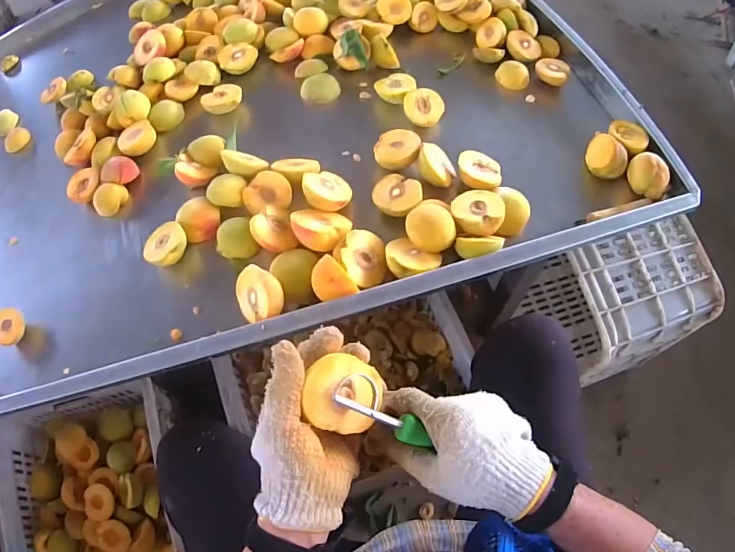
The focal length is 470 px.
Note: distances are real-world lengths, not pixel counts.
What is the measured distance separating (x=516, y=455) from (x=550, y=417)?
0.153 m

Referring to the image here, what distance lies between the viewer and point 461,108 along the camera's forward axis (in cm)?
69.2

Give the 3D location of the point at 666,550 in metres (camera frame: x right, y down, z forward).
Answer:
(0.261, 0.221, 0.283)

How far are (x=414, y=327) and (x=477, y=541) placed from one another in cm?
39.7

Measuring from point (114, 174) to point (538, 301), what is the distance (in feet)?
2.807

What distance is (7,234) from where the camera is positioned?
2.049 ft

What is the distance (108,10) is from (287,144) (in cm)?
76.0

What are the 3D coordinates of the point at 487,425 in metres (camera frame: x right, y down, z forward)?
(0.094, 0.112, 0.338)

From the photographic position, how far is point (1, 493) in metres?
0.540

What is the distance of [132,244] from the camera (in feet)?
1.966

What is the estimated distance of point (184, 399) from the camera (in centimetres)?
74.2

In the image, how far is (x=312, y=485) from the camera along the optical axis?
12.27 inches

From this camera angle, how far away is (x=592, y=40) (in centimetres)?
138.9

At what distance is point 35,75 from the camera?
83.0cm

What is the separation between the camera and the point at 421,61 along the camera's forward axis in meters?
0.752

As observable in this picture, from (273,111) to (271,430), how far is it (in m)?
0.561

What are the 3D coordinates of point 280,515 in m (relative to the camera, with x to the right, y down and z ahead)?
(-0.059, 0.172, 0.302)
